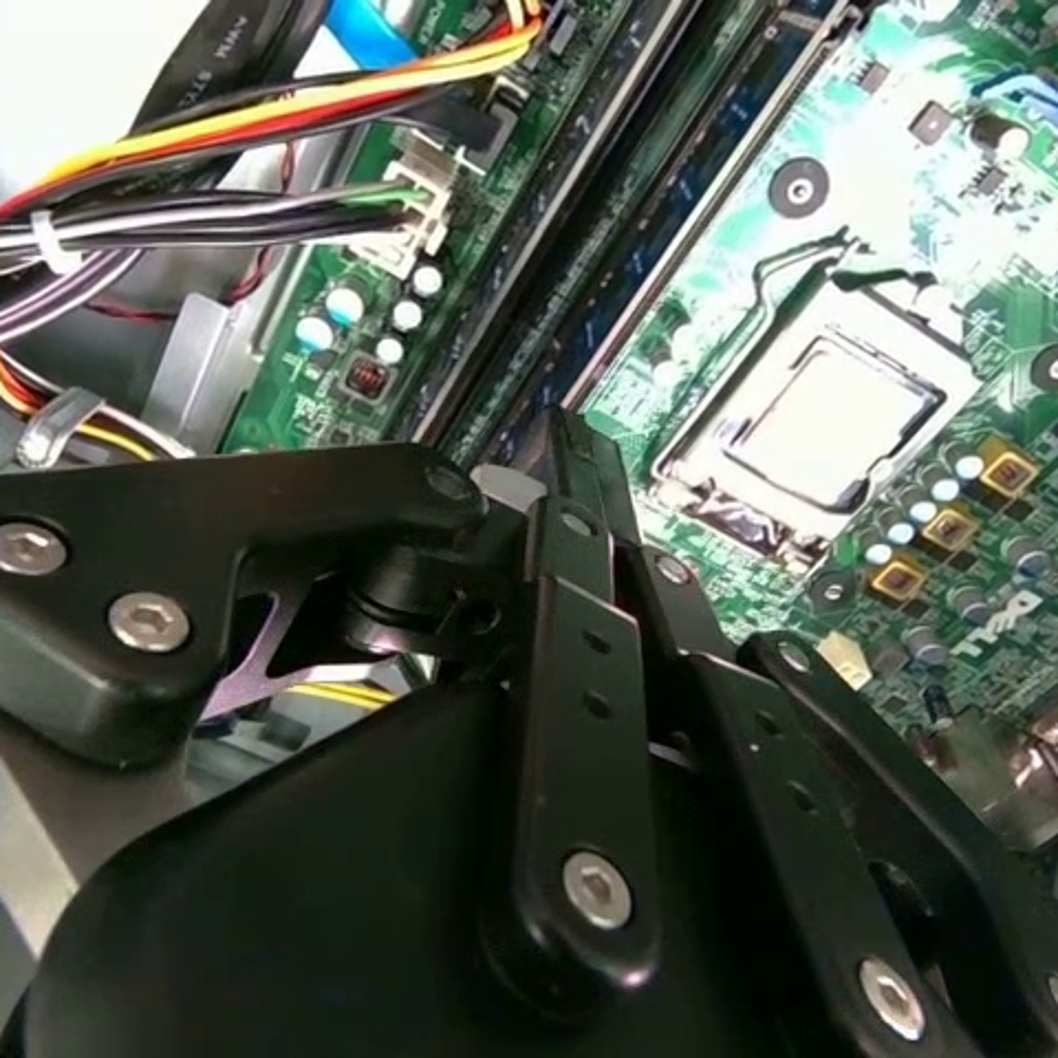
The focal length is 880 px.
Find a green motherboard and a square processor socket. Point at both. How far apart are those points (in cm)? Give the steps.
Green motherboard: pixel (924, 188), depth ≈ 17.4 cm
Square processor socket: pixel (849, 384), depth ≈ 19.4 cm
Difference in the image plane ≈ 3.7 cm
Depth difference = 19.4 - 17.4 = 2.0 cm
Total distance = √(difference in the image plane² + depth difference²) = √(3.7² + 2.0²) = 4.2 cm
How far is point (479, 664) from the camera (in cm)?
11.0
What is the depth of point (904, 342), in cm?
18.8
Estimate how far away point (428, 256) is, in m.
0.177
